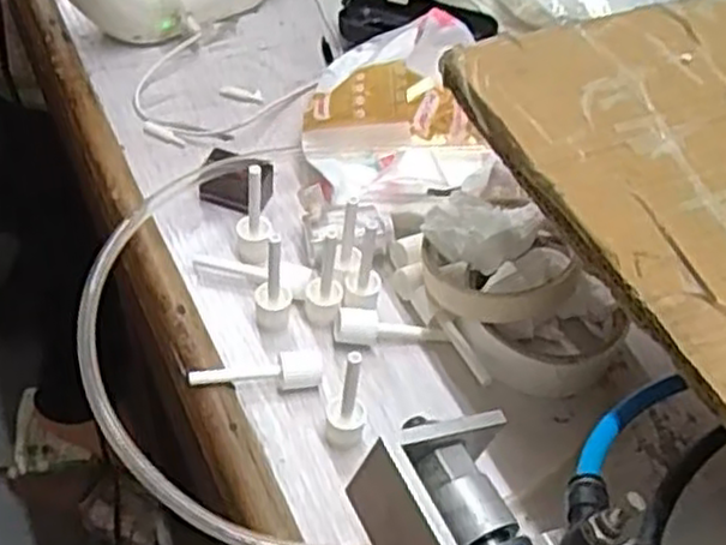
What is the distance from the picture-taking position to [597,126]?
374mm

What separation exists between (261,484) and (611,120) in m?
0.22

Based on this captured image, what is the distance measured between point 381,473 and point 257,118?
31.0 centimetres

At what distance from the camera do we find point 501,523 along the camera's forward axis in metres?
0.32

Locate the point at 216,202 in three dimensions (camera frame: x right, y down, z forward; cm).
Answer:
(-8.7, -4.2, 51.6)

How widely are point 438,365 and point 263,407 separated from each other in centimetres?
9.5

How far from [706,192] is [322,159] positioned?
0.787 ft

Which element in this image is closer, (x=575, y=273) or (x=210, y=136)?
(x=575, y=273)

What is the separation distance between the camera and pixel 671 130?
0.37m

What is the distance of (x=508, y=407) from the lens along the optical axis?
445mm

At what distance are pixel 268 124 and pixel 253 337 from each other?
0.17 metres

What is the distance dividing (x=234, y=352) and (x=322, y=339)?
0.05 meters

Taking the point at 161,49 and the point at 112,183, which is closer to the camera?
the point at 112,183

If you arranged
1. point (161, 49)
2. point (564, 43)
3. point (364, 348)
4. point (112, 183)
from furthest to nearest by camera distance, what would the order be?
point (161, 49) → point (112, 183) → point (364, 348) → point (564, 43)

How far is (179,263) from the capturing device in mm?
489

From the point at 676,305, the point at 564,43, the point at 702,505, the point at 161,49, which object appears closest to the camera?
the point at 676,305

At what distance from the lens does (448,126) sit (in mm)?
546

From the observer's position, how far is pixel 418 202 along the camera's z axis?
1.639ft

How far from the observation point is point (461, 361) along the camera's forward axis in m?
0.46

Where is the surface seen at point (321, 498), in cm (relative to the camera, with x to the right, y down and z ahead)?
(-1.9, 10.4, 40.0)

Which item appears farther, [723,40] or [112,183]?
[112,183]

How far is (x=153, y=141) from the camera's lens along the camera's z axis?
1.804ft

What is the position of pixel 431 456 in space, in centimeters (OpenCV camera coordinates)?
(2.6, 7.1, 33.3)
